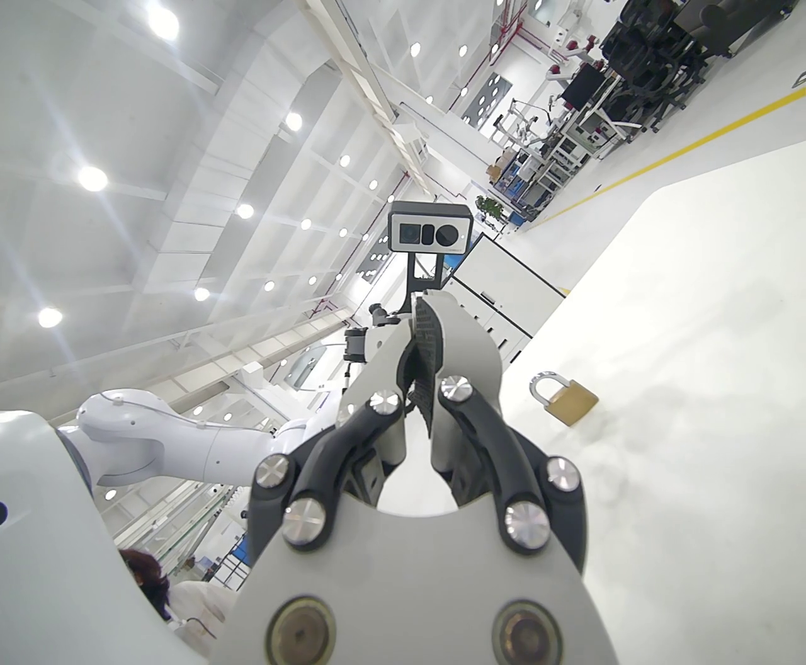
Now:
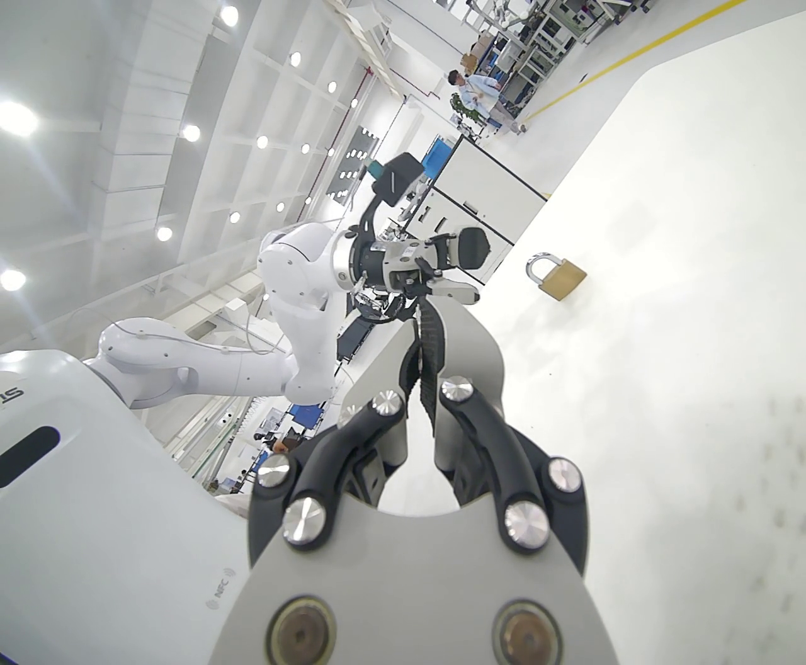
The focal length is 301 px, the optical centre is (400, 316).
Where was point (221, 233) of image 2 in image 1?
[253, 299]
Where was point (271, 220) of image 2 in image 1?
[302, 291]
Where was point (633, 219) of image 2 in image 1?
[647, 340]
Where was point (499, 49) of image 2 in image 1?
[520, 162]
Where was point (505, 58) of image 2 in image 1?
[526, 169]
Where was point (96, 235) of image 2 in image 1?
[139, 287]
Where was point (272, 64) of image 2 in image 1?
[324, 163]
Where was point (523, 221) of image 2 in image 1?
[541, 315]
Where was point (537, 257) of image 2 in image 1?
[542, 375]
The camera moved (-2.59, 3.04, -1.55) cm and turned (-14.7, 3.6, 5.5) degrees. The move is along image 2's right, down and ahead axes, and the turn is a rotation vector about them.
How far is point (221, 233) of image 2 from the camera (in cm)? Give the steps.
Match in image 1: (253, 299)
Lens distortion: small
With the camera's turn undone = (253, 299) rotated by (14.7, -3.6, -5.5) degrees = (217, 233)
Shift in x = 217 - 221 = -4 px, too small to triangulate
Depth by eye ≈ 488.7 cm
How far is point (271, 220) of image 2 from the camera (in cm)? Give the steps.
Match in image 1: (302, 291)
Lens distortion: small
With the camera's turn undone = (302, 291) rotated by (14.7, -3.6, -5.5) degrees = (269, 220)
Shift in x = 269 - 271 = -2 px, too small to triangulate
Depth by eye ≈ 590.0 cm
